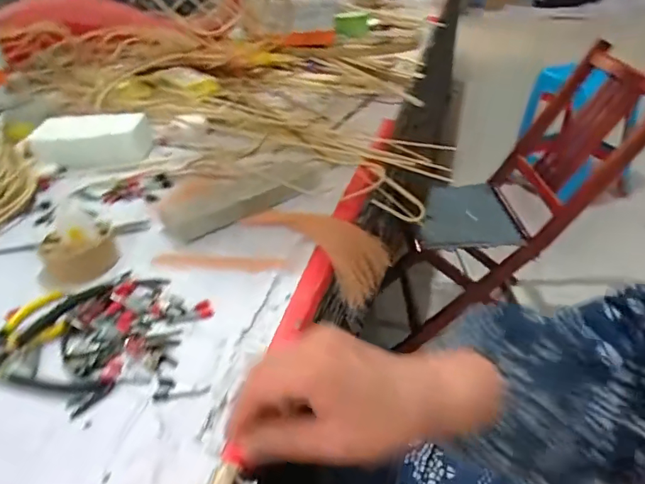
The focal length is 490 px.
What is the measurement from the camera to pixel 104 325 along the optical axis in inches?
19.46

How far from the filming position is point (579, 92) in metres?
1.307

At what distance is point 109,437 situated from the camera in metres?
0.387

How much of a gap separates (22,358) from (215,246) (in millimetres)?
235

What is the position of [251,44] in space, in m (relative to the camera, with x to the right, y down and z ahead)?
(-0.181, -0.501, 1.236)

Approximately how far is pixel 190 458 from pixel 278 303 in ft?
0.596

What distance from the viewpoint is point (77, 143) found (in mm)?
805

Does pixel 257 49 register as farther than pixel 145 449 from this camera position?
Yes

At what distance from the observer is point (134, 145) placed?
0.817 m

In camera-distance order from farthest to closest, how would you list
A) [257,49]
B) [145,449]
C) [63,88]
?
[257,49]
[63,88]
[145,449]

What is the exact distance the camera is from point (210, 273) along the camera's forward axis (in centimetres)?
56.9

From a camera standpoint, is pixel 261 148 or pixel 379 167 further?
pixel 261 148

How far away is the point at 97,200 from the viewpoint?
0.732 m

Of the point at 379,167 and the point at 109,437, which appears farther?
the point at 379,167

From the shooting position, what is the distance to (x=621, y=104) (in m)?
1.175

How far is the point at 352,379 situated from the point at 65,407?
288 mm

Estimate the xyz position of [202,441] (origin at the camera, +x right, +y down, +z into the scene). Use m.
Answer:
(-0.093, 0.154, 0.377)

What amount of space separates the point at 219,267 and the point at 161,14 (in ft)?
3.207

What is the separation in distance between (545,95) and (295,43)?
1232 millimetres

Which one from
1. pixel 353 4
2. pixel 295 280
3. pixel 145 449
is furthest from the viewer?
pixel 353 4

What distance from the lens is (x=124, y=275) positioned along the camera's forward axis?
561 mm

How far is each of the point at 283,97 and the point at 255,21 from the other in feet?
0.987

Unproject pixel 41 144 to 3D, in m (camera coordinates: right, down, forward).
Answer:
(-0.485, -0.168, 0.839)
